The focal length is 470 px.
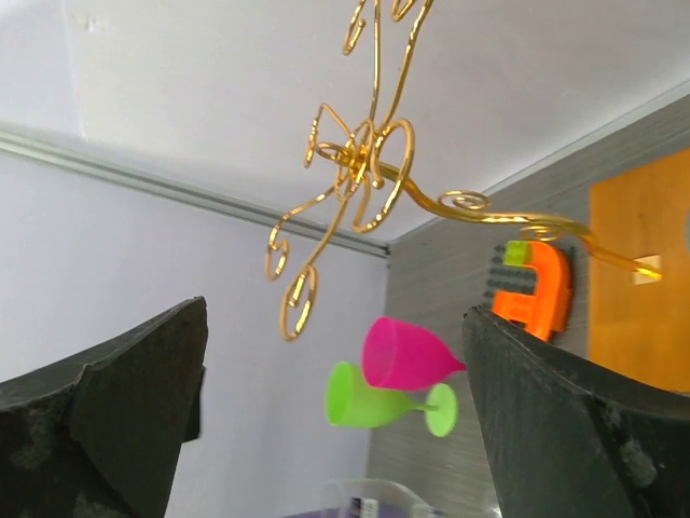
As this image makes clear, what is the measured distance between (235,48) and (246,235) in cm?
44.6

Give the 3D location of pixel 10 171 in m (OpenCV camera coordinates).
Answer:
(-0.561, -0.147, 0.769)

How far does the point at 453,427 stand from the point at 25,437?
645 millimetres

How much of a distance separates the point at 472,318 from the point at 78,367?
0.103 meters

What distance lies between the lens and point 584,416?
7.5cm

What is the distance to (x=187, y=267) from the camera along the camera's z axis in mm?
855

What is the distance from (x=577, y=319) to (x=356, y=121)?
36.0 cm

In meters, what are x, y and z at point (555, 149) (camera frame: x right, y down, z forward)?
(0.271, -0.141, 0.599)

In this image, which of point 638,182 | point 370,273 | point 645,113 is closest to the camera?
point 638,182

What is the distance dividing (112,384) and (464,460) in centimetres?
60.7

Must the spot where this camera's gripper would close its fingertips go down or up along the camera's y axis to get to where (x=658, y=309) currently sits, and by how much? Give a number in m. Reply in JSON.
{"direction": "down", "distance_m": 0.026}

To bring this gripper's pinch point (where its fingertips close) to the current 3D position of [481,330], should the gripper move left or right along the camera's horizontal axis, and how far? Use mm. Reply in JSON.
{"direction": "right", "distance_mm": 42}

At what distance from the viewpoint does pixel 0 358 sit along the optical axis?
0.712 metres

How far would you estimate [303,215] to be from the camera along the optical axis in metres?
0.925

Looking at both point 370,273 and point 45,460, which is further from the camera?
point 370,273

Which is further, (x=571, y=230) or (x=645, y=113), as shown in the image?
(x=645, y=113)

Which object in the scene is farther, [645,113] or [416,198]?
[645,113]

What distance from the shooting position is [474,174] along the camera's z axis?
68.8cm

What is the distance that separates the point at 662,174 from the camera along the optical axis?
1.401 feet

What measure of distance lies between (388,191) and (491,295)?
0.258 metres

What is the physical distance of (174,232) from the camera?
2.814 ft

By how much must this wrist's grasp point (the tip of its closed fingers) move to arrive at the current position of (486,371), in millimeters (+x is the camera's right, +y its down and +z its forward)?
(42, 13, -25)

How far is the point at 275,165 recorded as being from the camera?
74.8cm

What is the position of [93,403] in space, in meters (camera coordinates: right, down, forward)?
(-0.045, 0.025, 0.081)

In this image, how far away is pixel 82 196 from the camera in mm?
806

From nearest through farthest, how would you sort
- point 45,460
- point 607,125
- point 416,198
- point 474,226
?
point 45,460 < point 416,198 < point 607,125 < point 474,226

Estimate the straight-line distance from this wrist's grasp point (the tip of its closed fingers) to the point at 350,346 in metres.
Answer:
0.820
